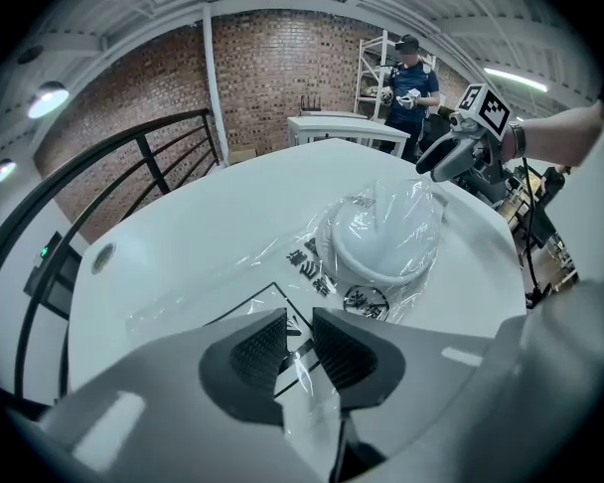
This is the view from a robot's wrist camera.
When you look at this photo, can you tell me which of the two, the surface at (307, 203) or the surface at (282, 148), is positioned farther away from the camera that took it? The surface at (282, 148).
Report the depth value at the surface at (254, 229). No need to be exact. 179mm.
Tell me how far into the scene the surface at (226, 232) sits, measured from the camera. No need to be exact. 175mm.
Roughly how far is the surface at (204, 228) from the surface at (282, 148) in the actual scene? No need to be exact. 2539mm.
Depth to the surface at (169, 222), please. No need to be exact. 187mm.
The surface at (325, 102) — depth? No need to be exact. 1753mm.
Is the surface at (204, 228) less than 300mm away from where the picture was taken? Yes.
